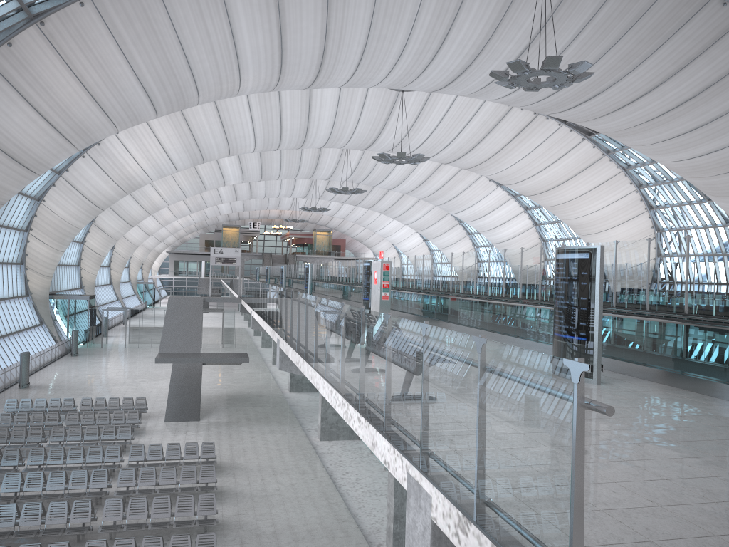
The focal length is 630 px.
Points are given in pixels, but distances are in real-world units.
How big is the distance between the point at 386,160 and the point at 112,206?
3064 centimetres

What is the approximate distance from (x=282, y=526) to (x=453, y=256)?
989 cm

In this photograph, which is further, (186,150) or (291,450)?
(186,150)

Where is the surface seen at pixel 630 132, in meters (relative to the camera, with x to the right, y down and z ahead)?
(15.81, -8.40, 37.54)

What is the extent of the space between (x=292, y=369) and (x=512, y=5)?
69.4 feet

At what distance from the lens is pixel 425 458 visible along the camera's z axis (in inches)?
174

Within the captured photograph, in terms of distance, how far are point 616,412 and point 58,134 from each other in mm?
27371

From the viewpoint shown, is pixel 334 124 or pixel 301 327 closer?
pixel 301 327

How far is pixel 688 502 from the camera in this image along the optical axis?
4.03 metres

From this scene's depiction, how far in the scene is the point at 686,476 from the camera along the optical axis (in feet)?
15.0

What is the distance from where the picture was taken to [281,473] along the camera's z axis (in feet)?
65.5

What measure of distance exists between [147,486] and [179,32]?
57.5 ft

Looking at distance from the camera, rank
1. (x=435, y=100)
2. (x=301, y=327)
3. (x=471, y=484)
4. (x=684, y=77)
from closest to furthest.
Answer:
(x=471, y=484), (x=301, y=327), (x=684, y=77), (x=435, y=100)

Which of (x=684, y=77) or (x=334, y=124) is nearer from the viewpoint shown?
(x=684, y=77)

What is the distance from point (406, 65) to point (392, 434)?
29107 mm

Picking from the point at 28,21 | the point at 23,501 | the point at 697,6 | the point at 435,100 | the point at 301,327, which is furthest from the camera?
the point at 435,100

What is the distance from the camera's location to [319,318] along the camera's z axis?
8.88 meters

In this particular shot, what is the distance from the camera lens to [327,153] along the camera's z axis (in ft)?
209

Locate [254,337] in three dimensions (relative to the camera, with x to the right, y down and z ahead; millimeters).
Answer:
(-10824, 6270, 62128)

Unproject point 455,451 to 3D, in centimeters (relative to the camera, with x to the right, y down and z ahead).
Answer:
(56, 110, 388)

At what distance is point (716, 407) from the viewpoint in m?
7.16

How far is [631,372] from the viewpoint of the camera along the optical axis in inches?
369

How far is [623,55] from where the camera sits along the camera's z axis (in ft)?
101
